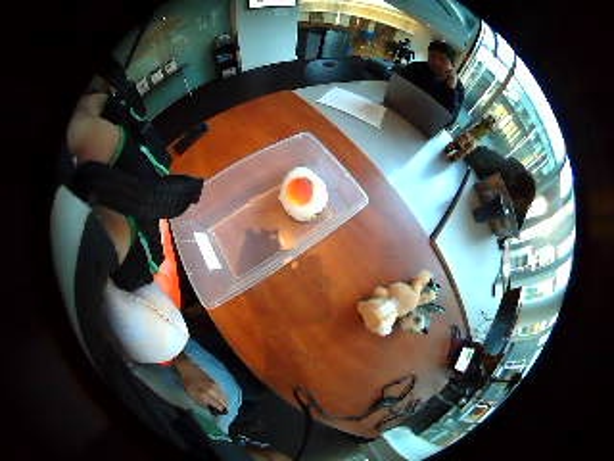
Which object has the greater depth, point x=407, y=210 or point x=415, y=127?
Point x=415, y=127
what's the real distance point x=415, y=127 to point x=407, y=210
44.0 centimetres
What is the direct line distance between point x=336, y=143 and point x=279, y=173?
21.4 centimetres
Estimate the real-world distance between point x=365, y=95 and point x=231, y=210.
76.3 centimetres
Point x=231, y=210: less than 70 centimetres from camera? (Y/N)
Y
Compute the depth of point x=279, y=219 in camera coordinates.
32.6 centimetres
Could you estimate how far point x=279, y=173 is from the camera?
32.9 centimetres
